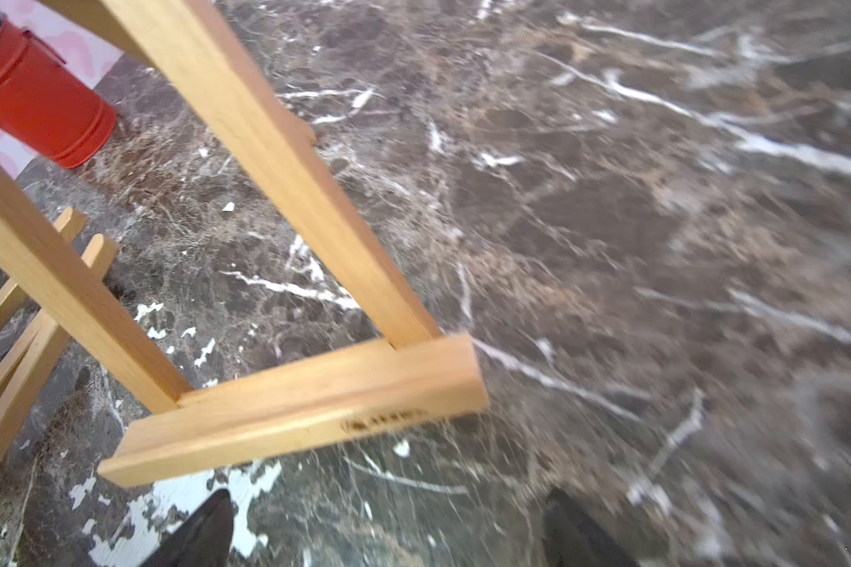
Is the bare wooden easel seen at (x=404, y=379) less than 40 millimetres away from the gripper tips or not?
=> no
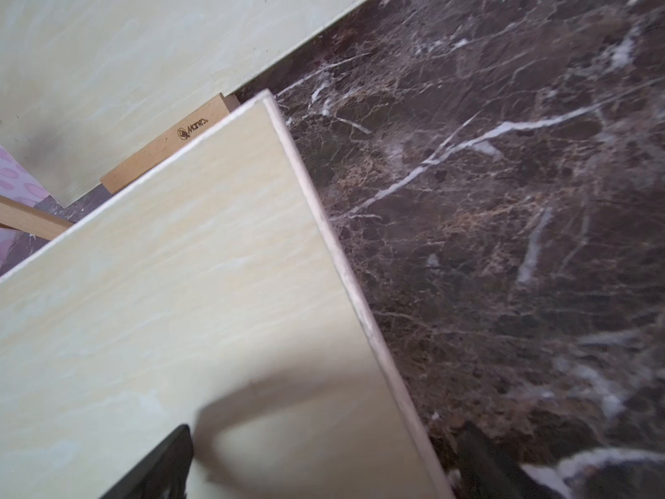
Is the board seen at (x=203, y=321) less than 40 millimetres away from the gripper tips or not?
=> no
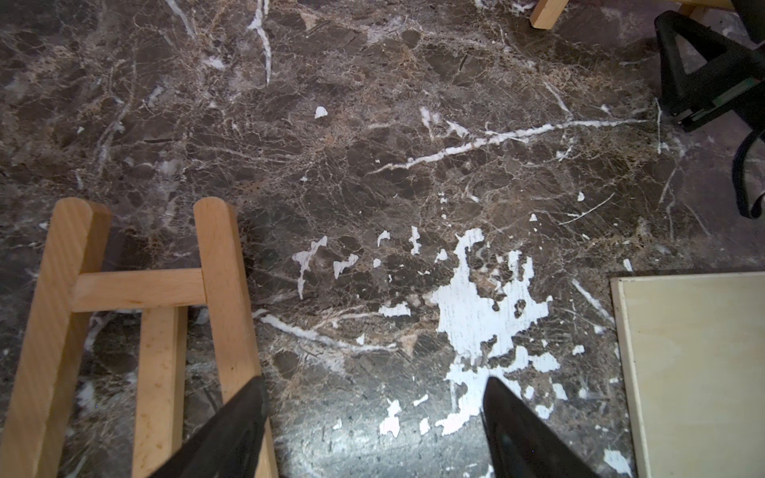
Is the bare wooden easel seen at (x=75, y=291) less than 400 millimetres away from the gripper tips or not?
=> yes
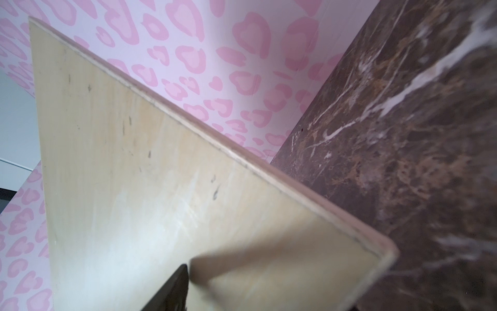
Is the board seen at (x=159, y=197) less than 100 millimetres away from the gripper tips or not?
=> yes
